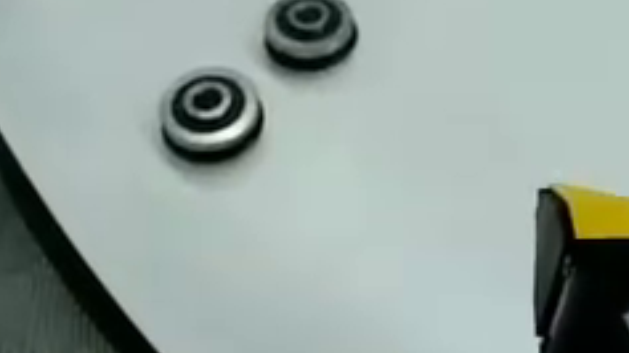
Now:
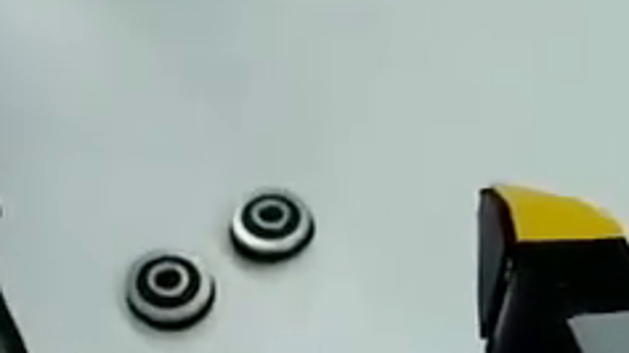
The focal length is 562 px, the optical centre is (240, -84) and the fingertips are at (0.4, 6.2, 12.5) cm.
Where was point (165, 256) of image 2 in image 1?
[200, 76]
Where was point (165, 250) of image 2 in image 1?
[199, 71]
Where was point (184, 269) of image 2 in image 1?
[224, 87]
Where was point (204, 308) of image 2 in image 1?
[249, 129]
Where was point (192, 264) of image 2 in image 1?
[231, 80]
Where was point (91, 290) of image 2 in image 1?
[122, 131]
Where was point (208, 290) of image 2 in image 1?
[252, 107]
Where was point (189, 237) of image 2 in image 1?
[222, 55]
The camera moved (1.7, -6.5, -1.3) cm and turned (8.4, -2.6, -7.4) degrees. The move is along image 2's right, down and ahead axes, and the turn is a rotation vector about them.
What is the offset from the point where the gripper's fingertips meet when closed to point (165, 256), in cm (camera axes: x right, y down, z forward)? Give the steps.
Match in image 1: (200, 76)
Lens distortion: too large to triangulate
Estimated depth ≈ 24.0 cm
Right of the camera ≈ -3.7 cm
Down from the camera ≈ 16.8 cm
From the fingertips = (right, down, depth) - fingertips = (-3.7, 16.8, 24.0) - (0.4, 6.2, 12.5) = (-4.1, 10.6, 11.5) cm
Would the fingertips close on that exact spot? no
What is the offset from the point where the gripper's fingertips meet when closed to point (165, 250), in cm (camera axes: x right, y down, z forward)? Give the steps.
Match in image 1: (199, 71)
Lens distortion: too large to triangulate
Estimated depth ≈ 24.4 cm
Right of the camera ≈ -3.7 cm
Down from the camera ≈ 16.7 cm
From the fingertips = (right, down, depth) - fingertips = (-3.7, 16.7, 24.4) - (0.4, 6.2, 12.5) = (-4.1, 10.5, 11.9) cm
Would the fingertips close on that exact spot? no
